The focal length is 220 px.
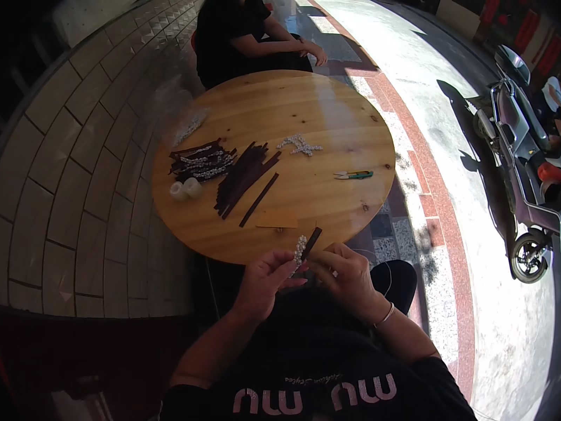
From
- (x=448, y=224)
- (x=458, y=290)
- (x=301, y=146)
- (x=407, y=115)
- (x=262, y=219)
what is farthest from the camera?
(x=407, y=115)

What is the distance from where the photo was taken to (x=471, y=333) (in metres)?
0.707

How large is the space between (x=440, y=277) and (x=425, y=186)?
1.801ft

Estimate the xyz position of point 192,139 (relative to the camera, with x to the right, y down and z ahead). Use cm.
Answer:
(-28.4, -23.2, 62.3)

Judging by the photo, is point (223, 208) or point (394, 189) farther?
point (394, 189)

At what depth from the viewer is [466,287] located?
32.07 inches

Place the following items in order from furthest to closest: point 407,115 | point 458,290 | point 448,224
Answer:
point 407,115
point 448,224
point 458,290

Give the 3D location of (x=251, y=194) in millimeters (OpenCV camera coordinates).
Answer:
(-72, -41, 525)

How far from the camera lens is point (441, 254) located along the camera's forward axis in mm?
906

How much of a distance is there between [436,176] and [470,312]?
878 mm

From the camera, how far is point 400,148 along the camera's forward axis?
120.6 centimetres

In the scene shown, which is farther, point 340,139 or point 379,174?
point 340,139

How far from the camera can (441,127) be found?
4.681 ft

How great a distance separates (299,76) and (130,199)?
75.3cm

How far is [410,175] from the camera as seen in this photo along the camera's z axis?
1.108 metres

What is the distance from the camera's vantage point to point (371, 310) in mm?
264

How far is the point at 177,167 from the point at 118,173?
21.5cm

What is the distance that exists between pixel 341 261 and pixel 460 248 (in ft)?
3.839

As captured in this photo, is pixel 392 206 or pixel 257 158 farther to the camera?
pixel 392 206

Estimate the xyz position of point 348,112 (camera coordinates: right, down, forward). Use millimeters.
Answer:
(215, -326, 628)

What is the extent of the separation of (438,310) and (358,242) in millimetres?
588

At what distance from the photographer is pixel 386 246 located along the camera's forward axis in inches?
37.34

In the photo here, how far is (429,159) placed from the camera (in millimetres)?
1158
